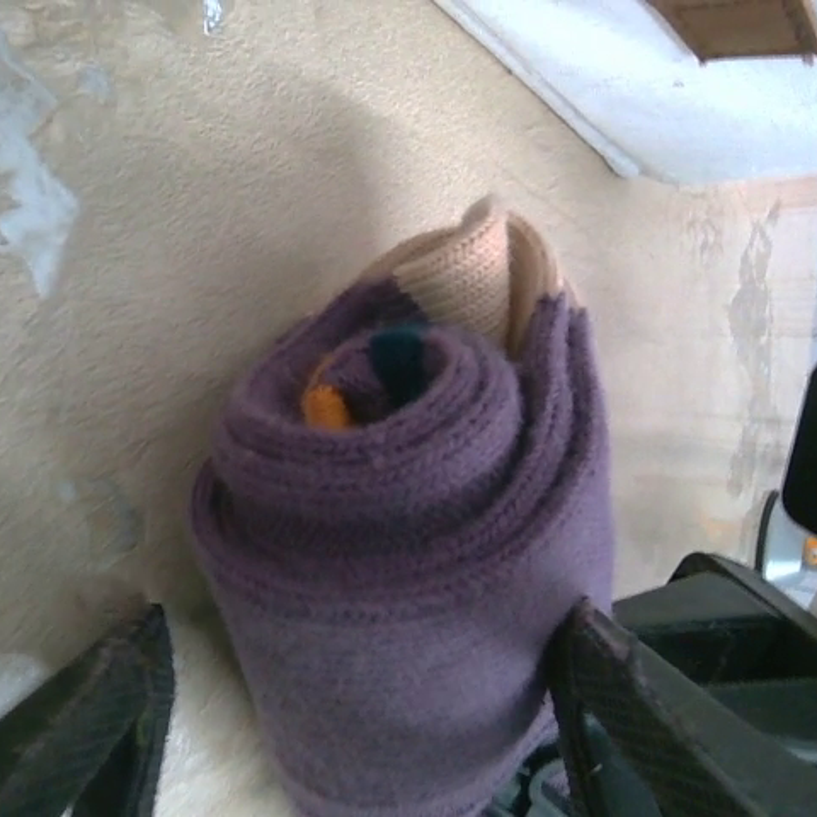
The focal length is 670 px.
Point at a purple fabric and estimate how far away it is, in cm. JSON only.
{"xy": [395, 562], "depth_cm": 7.8}
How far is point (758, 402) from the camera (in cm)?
37.6
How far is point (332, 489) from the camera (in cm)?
7.6
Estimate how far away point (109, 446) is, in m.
0.091
